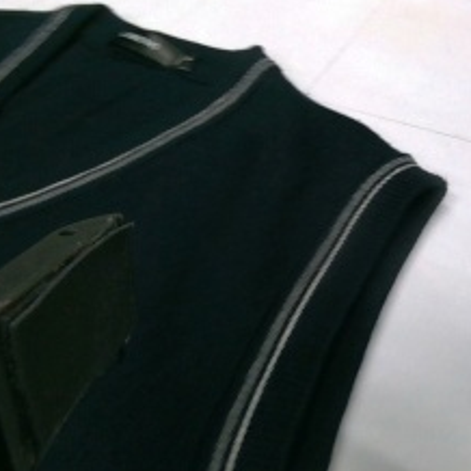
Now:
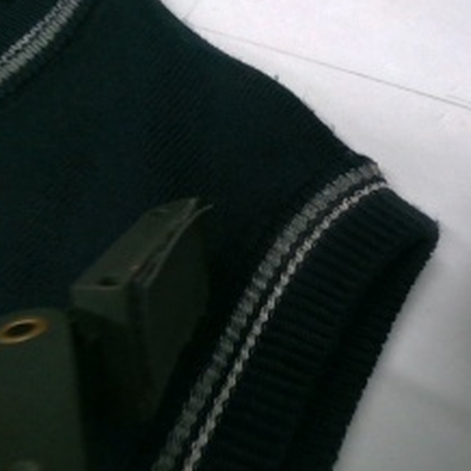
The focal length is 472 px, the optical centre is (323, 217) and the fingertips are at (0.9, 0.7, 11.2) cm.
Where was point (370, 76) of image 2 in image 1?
[409, 124]
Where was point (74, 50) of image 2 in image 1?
[247, 106]
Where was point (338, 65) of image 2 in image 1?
[393, 118]
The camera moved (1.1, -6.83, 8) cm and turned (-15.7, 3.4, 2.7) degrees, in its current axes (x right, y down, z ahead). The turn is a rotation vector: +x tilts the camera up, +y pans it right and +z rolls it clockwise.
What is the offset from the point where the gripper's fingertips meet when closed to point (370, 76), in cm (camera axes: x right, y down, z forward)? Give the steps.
Match in image 1: (409, 124)
Lens distortion: small
Corrected for the turn = (409, 124) rotated by (15.7, -3.4, -2.7) degrees = (379, -24)
Shift in y = -24 - 76 = -100 px
Pixels from centre = -24 - 217 = -241 px
Depth = (focal length * move down - pixels from centre * move ahead) / shift = (472 * (-6.83) - (-241) * 8) / (-100) = (-3223.76 - (-1928)) / (-100) = -1295.76 / (-100) = 13.0 cm
Right of the camera = (x - centre x) * depth / focal length = (370 - 323) * 13.0 / 472 = 1.3 cm
Down from the camera = (y - centre y) * depth / focal length = (76 - 217) * 13.0 / 472 = -3.9 cm
Offset = (right, down, depth) - fingertips = (1.3, -3.9, 13.0) - (0.9, 0.7, 11.2) = (0.4, -4.6, 1.8) cm
Between the fingers? no
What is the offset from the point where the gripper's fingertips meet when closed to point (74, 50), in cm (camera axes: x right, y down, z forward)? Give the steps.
Match in image 1: (247, 106)
Lens distortion: small
Corrected for the turn = (247, 106) rotated by (15.7, -3.4, -2.7) degrees = (198, -41)
Shift in x = 198 - 74 = 124 px
Pixels from centre = 198 - 323 = -125 px
Depth = (focal length * move right - pixels from centre * move ahead) / shift = (472 * 1.1 - (-125) * 8) / 124 = (519.2 - (-1000)) / 124 = 1519.2 / 124 = 12.3 cm
Right of the camera = (x - centre x) * depth / focal length = (74 - 323) * 12.3 / 472 = -6.5 cm
Down from the camera = (y - centre y) * depth / focal length = (50 - 217) * 12.3 / 472 = -4.4 cm
Offset = (right, down, depth) - fingertips = (-6.5, -4.4, 12.3) - (0.9, 0.7, 11.2) = (-7.4, -5.1, 1.1) cm
Between the fingers? no
